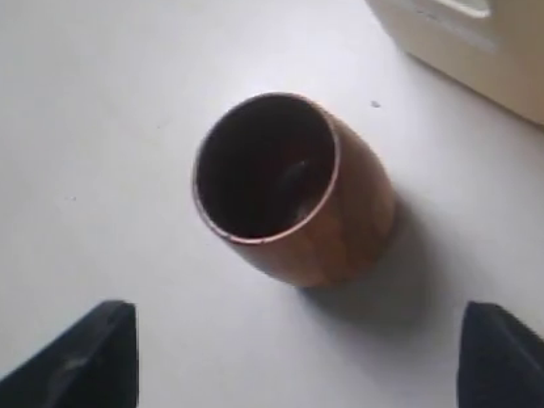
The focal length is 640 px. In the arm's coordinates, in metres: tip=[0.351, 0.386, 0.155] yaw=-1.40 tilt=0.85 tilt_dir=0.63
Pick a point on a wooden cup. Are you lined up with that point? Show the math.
Wooden cup: pixel (295, 192)
Spot straight below the gripper: (482, 398)
Offset right in the image ≈ -0.080 m
Offset up in the image ≈ 0.097 m
Image right, in the arm's axes = (cos(yaw), sin(yaw)) = (cos(-1.40), sin(-1.40)) = (0.170, -0.985)
Image up, in the arm's axes = (-sin(yaw), cos(yaw)) = (0.985, 0.170)
Move = offset right × image right + offset up × image up = -0.080 × (0.170, -0.985) + 0.097 × (0.985, 0.170) = (0.082, 0.095) m
Target = tip + move = (0.351, 0.386) + (0.082, 0.095) = (0.433, 0.481) m
Distance to move = √(0.082² + 0.095²) = 0.125 m
Lined up (within 0.02 m)? 0.125 ≥ 0.02, so no
